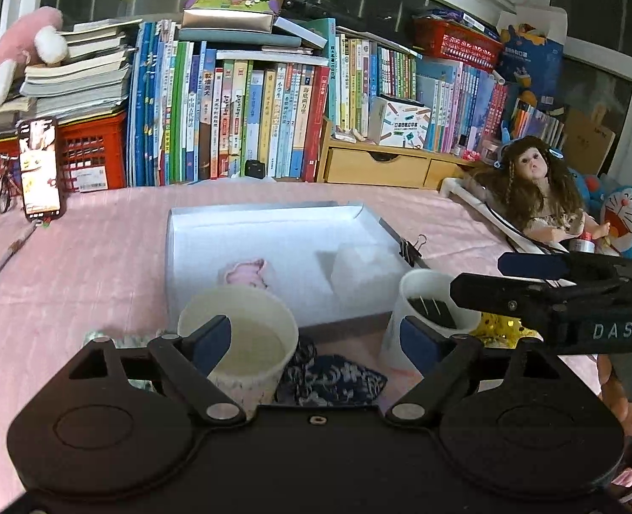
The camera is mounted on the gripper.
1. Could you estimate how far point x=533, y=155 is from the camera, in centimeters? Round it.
50
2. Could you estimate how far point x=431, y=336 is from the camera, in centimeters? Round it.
11
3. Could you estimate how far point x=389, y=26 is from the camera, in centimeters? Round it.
71
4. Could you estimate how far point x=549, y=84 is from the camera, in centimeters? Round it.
57
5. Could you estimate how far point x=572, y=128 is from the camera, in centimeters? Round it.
63
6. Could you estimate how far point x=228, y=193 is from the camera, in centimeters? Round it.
53
